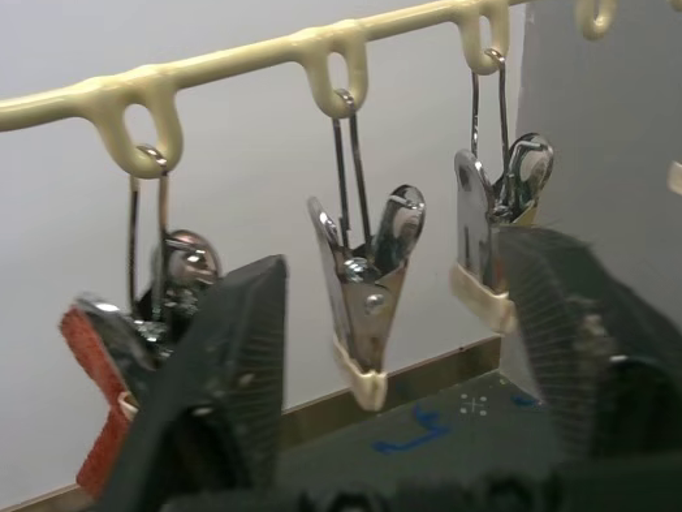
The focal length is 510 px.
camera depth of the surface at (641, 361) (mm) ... 66
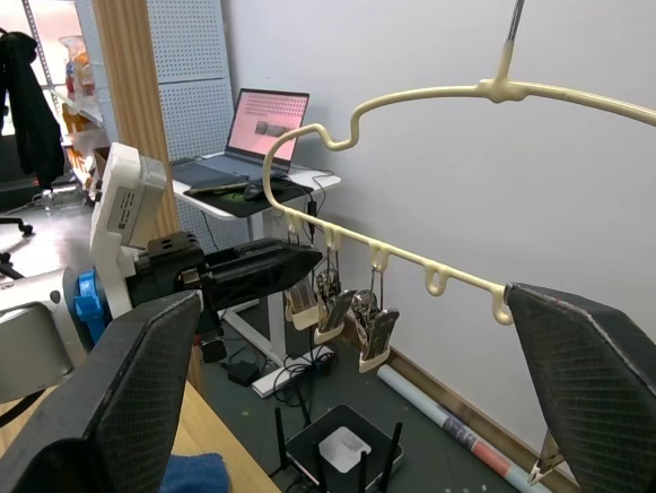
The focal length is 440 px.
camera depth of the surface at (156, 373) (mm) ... 77
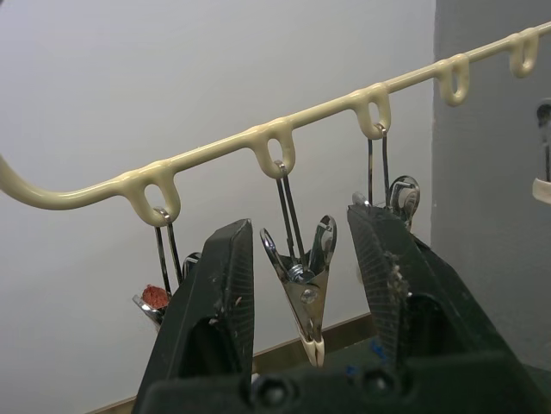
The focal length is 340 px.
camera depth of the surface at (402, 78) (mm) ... 146
